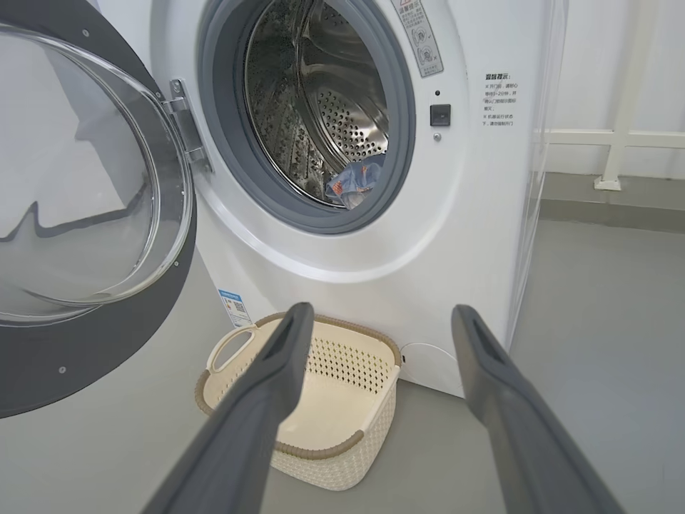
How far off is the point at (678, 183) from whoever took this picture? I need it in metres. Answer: 0.951 metres
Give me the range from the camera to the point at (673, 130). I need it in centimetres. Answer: 87.6 centimetres
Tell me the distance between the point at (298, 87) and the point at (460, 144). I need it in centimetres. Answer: 45.7 centimetres
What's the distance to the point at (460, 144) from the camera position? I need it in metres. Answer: 0.355 metres
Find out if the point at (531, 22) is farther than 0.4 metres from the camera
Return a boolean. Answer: False
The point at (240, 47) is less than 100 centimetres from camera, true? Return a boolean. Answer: True
